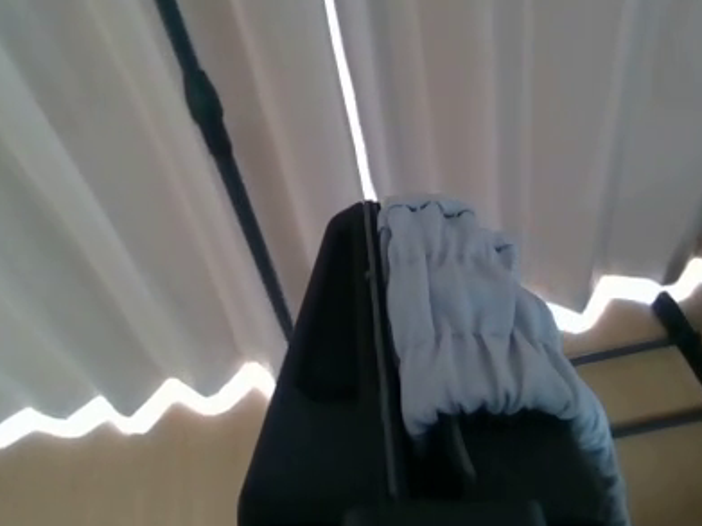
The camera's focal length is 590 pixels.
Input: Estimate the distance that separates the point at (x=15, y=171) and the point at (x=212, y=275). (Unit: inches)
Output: I'd say 14.2in.
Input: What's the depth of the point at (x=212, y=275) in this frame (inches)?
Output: Close to 42.0in.
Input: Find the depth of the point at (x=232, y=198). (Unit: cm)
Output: The depth is 67.7cm.
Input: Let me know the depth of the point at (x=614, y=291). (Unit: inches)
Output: Around 50.0in.
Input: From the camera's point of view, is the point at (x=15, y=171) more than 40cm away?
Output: Yes.
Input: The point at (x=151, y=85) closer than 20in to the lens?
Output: No.
